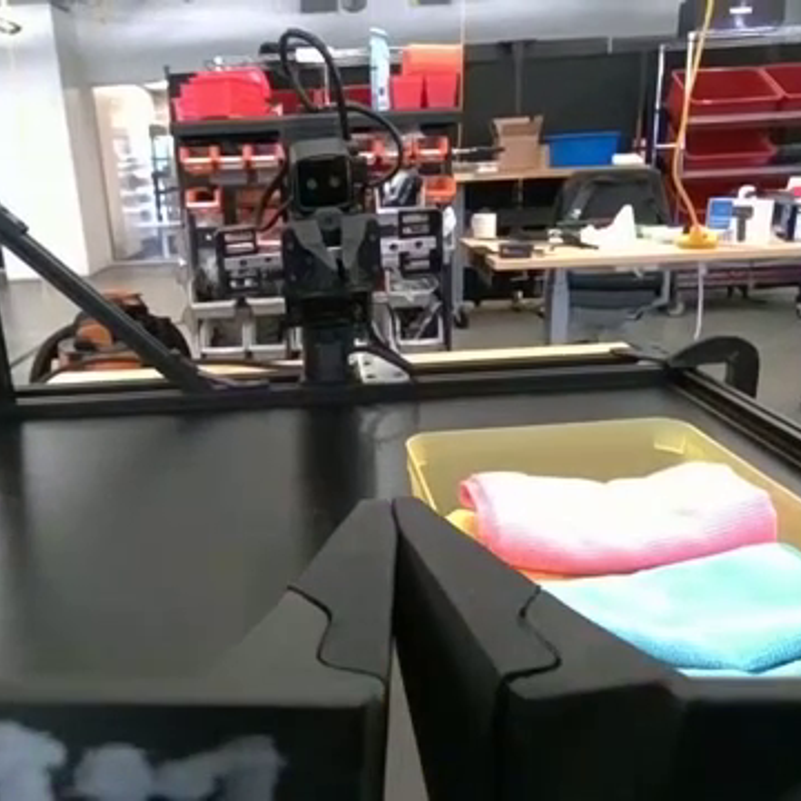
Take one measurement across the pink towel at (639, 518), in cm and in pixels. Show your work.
Real size ≈ 14.2 cm
Opposite edges: (478, 526), (774, 513)
Size in the image = √((774 - 478)² + (526 - 513)²) = 296 px
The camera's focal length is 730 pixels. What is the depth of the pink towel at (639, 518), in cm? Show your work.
Depth = focal length × real size / size in the image = 730 × 14.2 / 296 = 35.0 cm
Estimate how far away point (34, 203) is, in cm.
423.8
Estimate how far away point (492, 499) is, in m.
0.40
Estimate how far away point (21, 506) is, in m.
0.55
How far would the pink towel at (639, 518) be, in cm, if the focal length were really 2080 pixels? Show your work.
Depth = focal length × real size / size in the image = 2080 × 14.2 / 296 = 99.8 cm
